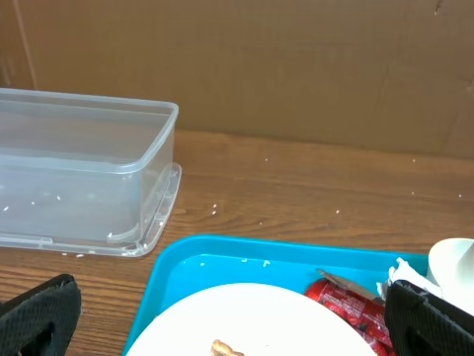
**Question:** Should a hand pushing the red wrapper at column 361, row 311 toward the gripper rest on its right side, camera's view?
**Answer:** yes

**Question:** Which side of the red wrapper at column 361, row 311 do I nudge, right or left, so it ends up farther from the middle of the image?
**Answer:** left

